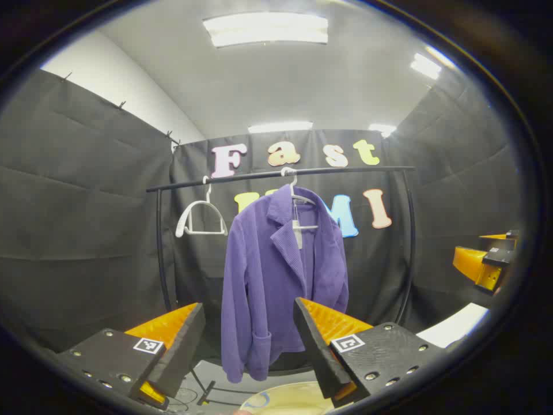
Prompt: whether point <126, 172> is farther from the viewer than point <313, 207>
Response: yes

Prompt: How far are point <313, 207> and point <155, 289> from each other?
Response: roughly 43.1 inches

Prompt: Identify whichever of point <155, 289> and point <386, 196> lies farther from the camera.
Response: I think point <386, 196>.

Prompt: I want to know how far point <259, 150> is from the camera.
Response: Close to 54.1 inches.

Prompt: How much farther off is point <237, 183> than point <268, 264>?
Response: Approximately 33.1 inches.

